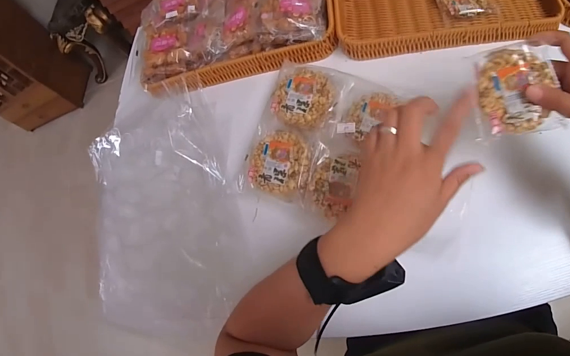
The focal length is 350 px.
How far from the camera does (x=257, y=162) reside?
433 millimetres

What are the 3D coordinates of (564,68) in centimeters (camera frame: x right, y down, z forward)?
(25.3, -9.8, 23.2)

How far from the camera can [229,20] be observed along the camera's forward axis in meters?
0.501

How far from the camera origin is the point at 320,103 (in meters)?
0.422

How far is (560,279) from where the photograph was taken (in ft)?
1.004

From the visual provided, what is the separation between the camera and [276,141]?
431mm

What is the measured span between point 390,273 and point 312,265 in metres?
0.075

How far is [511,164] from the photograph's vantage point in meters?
0.364

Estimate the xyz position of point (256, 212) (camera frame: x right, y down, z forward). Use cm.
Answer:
(-3.9, 4.6, 46.2)

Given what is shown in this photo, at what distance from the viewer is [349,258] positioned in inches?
10.95

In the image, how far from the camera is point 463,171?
27.0 cm

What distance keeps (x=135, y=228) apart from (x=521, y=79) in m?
0.545

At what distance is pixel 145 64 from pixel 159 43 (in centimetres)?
4.2

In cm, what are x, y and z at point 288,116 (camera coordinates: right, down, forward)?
(0.3, -7.6, 43.1)

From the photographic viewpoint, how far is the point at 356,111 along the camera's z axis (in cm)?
42.8
